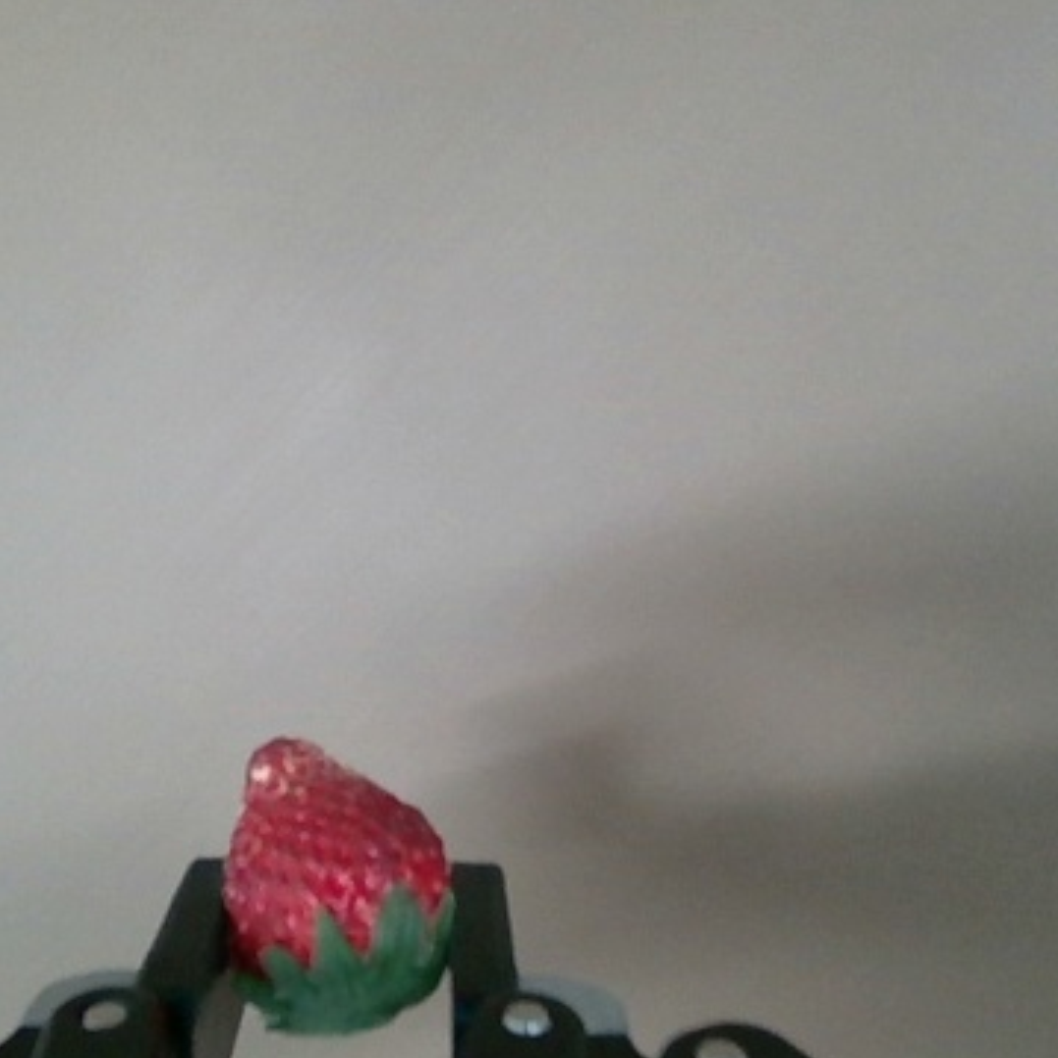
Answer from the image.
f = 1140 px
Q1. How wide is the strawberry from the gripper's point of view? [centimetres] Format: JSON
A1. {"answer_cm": 2.9}

